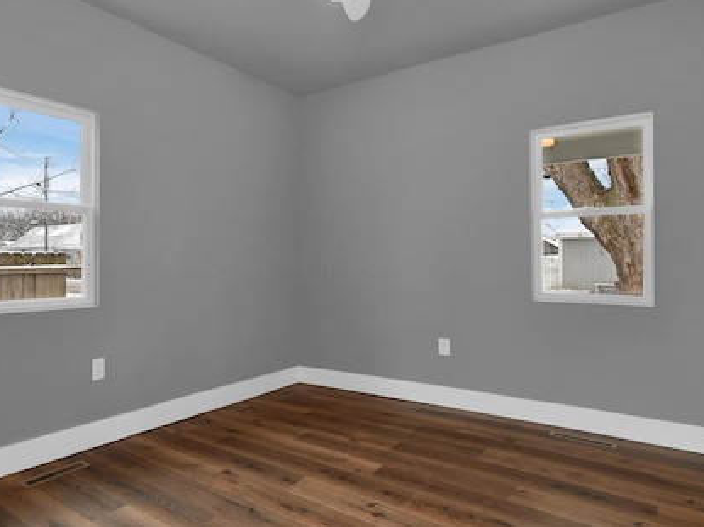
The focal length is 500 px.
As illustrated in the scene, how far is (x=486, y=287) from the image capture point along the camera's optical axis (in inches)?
152

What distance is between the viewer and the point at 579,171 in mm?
3632

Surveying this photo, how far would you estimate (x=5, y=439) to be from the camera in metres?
2.41

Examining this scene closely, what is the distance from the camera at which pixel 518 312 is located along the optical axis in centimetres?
373

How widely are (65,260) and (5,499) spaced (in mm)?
1312

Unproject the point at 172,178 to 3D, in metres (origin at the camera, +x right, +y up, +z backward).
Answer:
(-1.28, 0.60, -3.39)

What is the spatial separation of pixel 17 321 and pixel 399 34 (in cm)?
301

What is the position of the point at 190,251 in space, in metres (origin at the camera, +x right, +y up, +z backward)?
(-1.20, 0.09, -3.55)

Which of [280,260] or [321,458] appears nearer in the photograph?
[321,458]

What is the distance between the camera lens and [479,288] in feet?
12.7

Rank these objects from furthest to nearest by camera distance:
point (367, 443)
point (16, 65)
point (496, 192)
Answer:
point (496, 192) → point (367, 443) → point (16, 65)

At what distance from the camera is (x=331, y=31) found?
3379mm

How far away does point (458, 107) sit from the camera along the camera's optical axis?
3.95 metres

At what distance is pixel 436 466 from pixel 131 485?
162cm

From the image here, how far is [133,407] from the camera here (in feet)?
10.1

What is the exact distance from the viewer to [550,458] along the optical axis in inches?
120

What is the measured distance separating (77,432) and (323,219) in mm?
2664

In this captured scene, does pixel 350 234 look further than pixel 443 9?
Yes

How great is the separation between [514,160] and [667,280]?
47.2 inches

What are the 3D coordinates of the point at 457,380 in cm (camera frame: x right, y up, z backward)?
(77, -89, -395)

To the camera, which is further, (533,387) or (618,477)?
(533,387)

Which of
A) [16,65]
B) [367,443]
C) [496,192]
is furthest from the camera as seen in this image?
[496,192]

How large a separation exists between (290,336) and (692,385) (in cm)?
286
